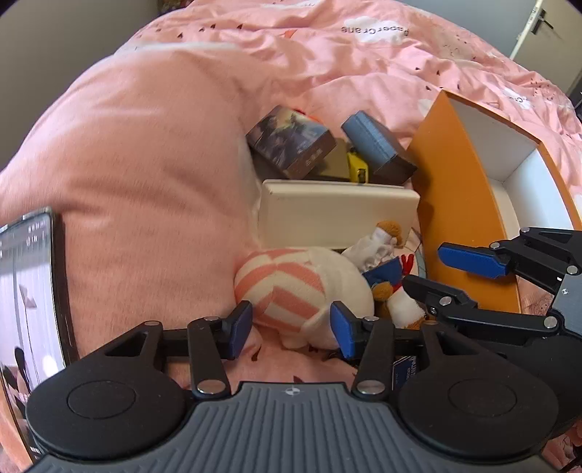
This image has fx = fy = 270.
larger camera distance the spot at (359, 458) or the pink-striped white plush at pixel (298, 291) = the pink-striped white plush at pixel (298, 291)
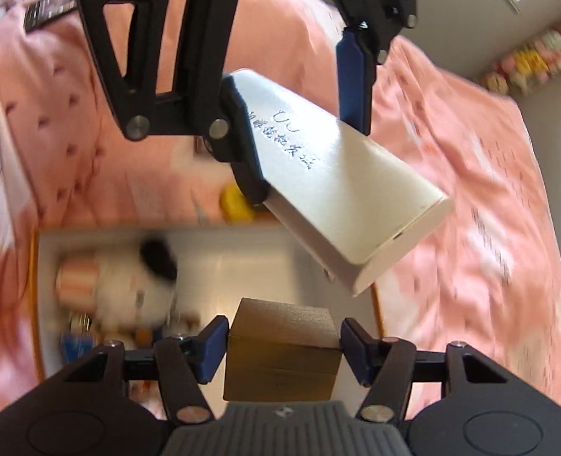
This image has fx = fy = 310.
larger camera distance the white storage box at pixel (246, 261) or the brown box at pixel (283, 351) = the white storage box
